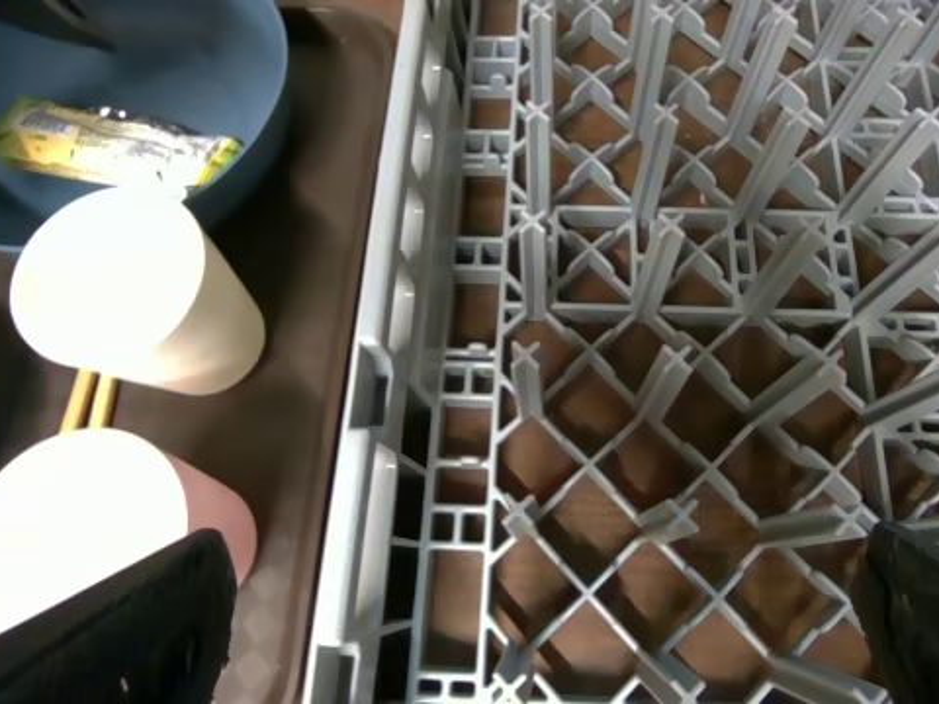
Q1. Would carrying the pink cup seen at [79, 538] to the wrapper seen at [110, 143] move it farther from the camera or closer to the camera?
A1. Farther

Q2. Which lateral direction should the end effector move to get clear of the cream cup seen at [130, 294]?
A2. Right

Q3. So the gripper's too close to the wrapper seen at [110, 143] — which way should it move in the image, up or down?
A3. Down

Q4. If the pink cup seen at [79, 538] moves to the left, does it get farther from the gripper?
A4. Yes

Q5. Should the cream cup seen at [130, 294] go down or up in the frame in order to reach the pink cup seen at [79, 538]?
A5. Down

Q6. Is a rightward move of the wrapper seen at [110, 143] required to bring it in line with the stationary gripper?
A6. Yes

